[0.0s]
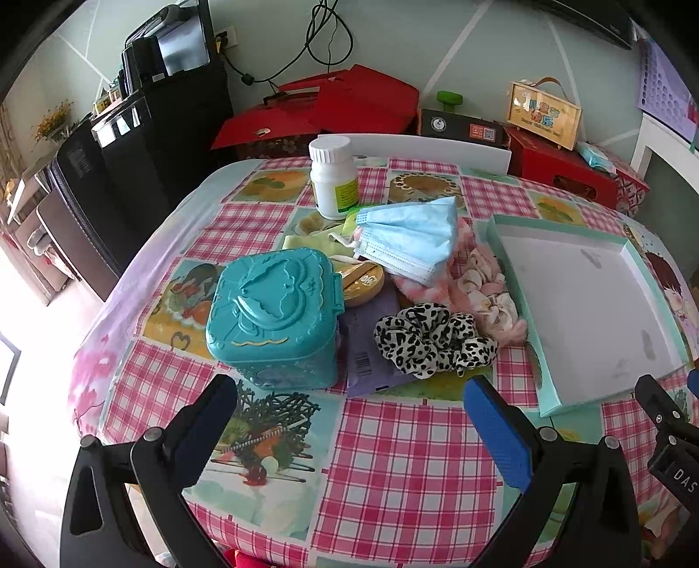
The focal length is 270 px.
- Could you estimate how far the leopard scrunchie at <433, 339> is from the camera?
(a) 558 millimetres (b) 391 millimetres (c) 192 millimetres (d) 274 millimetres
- (c) 192 millimetres
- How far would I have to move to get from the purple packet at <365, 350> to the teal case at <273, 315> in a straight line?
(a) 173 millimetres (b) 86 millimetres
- (b) 86 millimetres
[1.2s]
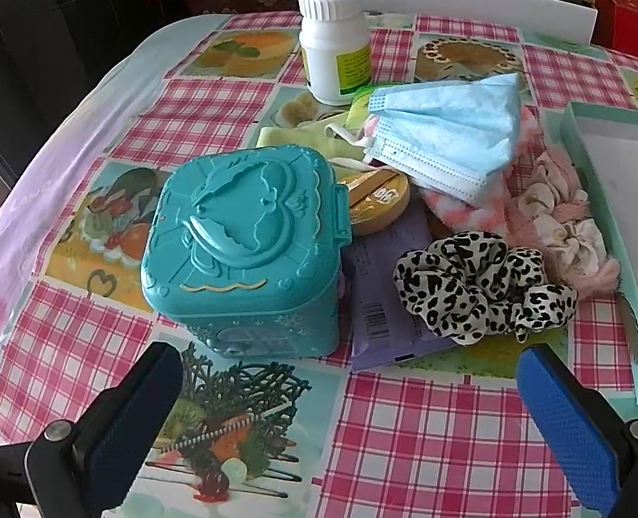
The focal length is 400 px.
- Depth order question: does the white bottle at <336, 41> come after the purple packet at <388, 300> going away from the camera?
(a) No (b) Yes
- (b) Yes
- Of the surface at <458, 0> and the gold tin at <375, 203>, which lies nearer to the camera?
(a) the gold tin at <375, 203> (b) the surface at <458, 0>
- (a) the gold tin at <375, 203>
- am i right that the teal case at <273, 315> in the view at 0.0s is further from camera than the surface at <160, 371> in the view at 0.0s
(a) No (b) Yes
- (a) No
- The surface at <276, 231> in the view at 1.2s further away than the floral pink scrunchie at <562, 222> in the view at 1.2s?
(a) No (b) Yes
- (a) No
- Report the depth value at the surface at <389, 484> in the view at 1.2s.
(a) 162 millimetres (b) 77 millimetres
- (a) 162 millimetres
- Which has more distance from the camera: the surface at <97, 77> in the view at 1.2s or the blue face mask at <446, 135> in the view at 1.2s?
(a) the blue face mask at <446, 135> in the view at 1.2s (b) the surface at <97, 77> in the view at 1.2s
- (b) the surface at <97, 77> in the view at 1.2s
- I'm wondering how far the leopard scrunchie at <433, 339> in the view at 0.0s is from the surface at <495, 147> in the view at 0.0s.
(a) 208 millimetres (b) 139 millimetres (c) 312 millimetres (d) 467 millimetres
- (d) 467 millimetres
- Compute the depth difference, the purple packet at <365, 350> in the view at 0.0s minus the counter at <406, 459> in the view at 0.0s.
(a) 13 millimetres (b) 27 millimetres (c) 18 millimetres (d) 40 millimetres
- (d) 40 millimetres
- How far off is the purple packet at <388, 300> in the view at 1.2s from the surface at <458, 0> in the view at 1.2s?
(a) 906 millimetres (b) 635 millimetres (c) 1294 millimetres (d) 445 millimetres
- (d) 445 millimetres
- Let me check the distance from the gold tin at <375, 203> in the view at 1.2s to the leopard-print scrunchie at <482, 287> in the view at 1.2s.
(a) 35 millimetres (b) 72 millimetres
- (b) 72 millimetres
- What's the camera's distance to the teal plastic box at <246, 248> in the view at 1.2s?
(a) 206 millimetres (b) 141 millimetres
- (b) 141 millimetres
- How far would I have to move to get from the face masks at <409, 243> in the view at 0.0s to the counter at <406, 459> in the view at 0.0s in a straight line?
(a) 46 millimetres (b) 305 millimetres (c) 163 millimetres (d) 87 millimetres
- (c) 163 millimetres
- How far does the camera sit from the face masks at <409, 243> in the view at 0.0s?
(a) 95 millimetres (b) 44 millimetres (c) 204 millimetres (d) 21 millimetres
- (c) 204 millimetres
